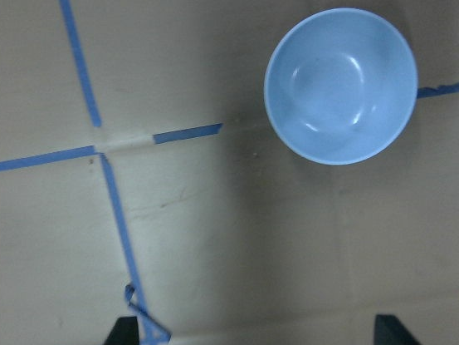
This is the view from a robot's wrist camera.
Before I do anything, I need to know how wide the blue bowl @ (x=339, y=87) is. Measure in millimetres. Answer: 135 millimetres
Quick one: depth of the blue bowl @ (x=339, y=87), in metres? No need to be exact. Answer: 0.39 metres
